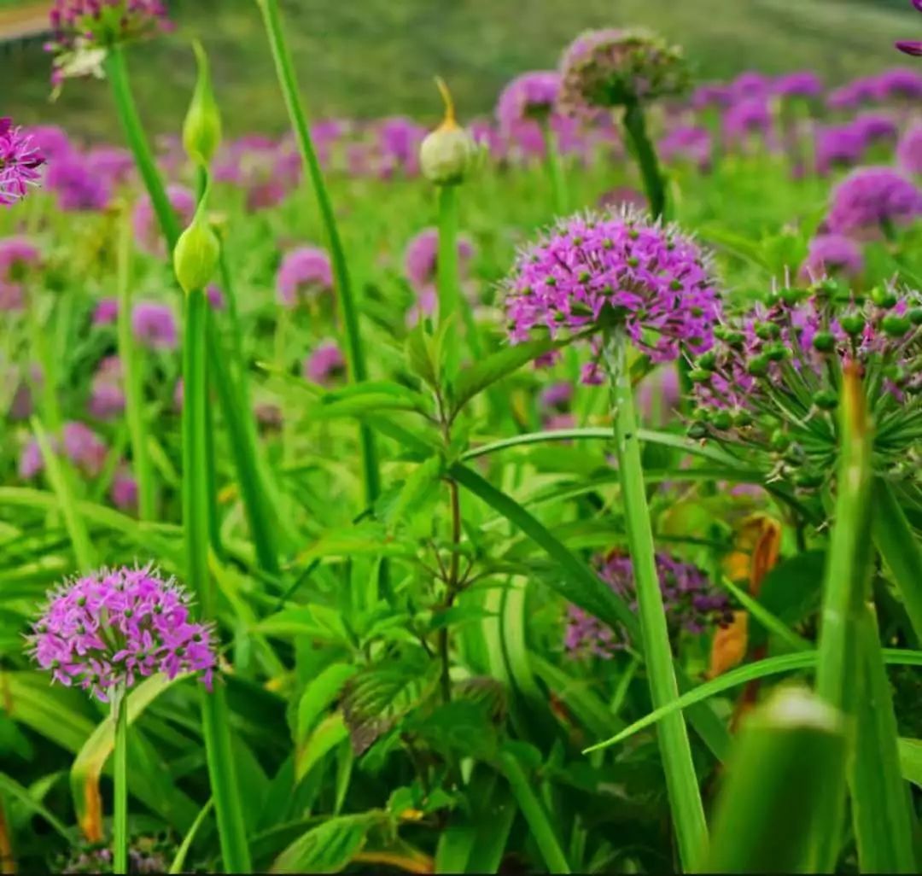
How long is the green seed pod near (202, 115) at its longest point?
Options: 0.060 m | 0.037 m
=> 0.037 m
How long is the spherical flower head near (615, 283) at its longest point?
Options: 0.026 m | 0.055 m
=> 0.055 m
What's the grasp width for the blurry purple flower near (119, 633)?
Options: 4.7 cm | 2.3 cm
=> 4.7 cm
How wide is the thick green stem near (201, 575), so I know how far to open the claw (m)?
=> 0.007 m.
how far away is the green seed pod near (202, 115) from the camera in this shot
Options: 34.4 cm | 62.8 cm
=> 62.8 cm
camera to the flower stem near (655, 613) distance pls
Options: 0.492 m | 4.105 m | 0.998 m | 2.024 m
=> 0.492 m
